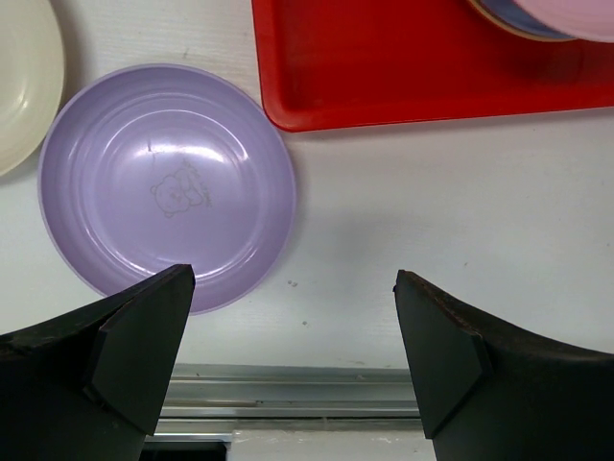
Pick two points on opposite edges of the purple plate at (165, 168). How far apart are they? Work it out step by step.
Actual size: about 19.7 cm
Edges: (40, 158), (293, 211)
Size in the image = sqrt((293 - 40)^2 + (211 - 158)^2) = 258 px
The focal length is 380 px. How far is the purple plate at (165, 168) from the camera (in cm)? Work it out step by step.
Depth = focal length * actual size / size in the image = 380 * 19.7 / 258 = 29.0 cm
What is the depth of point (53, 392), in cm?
7.0
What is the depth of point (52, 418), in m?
0.070
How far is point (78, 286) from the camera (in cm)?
32.9
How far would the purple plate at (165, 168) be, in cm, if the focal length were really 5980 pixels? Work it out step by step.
Depth = focal length * actual size / size in the image = 5980 * 19.7 / 258 = 456.6 cm
